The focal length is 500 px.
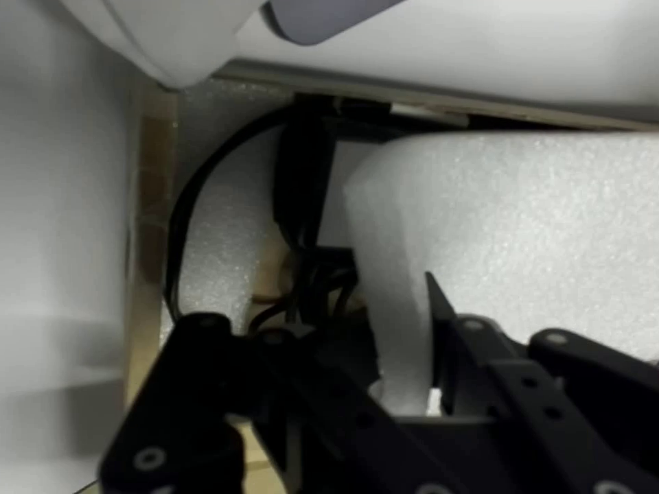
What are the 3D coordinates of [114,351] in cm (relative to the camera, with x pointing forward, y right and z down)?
(20.0, -8.7, 4.2)

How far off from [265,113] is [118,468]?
0.426 ft

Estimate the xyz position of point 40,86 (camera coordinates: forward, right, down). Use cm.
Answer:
(14.6, -8.6, -4.8)

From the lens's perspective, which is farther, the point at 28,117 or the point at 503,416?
the point at 28,117

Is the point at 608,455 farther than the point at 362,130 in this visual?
No

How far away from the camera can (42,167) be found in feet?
0.515

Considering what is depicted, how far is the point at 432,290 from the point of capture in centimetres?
15.2

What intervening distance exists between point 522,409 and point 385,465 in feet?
0.098

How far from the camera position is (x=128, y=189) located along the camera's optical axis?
171 mm

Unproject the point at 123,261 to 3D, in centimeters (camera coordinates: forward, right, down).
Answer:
(18.5, -7.7, 0.6)

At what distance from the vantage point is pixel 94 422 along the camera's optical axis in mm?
211

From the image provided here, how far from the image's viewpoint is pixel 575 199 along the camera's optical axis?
16.8cm

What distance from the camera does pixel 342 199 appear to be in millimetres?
184

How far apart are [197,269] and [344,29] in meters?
0.103

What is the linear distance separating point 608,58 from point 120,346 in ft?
0.799

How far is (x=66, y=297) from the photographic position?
181mm

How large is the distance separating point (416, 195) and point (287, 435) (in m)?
0.072

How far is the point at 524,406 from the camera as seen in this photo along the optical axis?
0.092 meters

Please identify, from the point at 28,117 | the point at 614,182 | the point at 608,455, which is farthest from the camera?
the point at 614,182

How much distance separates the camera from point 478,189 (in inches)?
5.85

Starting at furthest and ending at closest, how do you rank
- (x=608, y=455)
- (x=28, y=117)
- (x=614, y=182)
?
(x=614, y=182) → (x=28, y=117) → (x=608, y=455)

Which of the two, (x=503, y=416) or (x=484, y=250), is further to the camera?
(x=484, y=250)

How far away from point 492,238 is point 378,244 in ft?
0.141
